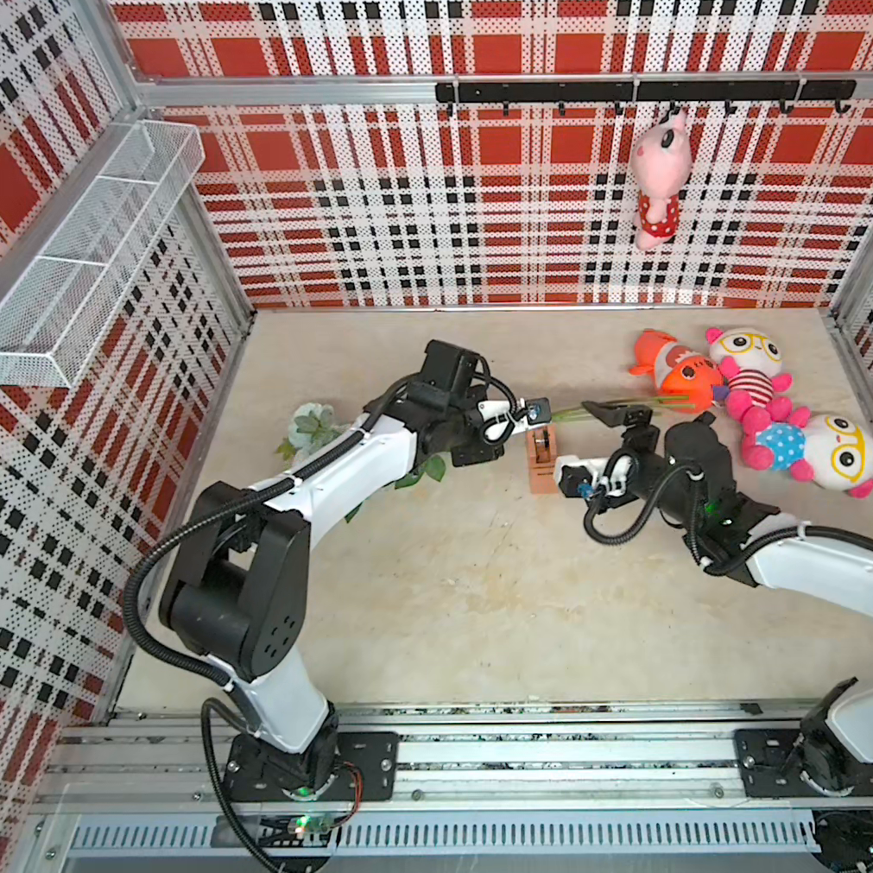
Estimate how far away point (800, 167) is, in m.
1.047
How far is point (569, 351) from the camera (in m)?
1.181
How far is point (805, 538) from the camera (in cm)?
58.6
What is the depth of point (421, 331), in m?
1.223
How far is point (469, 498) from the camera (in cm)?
98.4
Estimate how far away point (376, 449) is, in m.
0.600
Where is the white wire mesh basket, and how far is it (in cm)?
(144, 182), 79.6 cm
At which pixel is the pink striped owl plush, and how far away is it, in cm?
(750, 361), 106.3 cm
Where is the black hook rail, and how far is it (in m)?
(451, 92), 0.896 m
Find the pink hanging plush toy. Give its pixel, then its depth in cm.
(661, 154), 91.5 cm
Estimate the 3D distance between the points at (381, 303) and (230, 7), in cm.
57.2
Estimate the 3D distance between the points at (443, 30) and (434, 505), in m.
0.684
